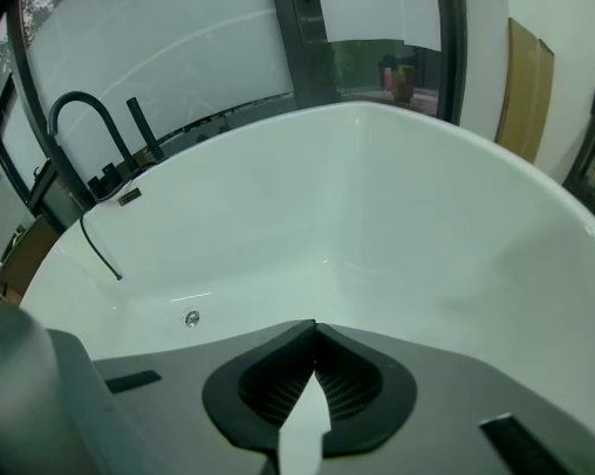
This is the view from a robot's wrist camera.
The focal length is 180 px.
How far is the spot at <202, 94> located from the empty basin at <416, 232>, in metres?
1.004 metres
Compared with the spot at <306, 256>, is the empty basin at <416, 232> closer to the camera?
Yes
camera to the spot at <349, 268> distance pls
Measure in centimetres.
49.2 centimetres
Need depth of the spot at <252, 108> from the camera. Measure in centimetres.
73.3 centimetres
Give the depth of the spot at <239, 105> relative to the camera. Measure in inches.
28.2 inches
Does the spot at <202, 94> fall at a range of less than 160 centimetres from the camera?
Yes
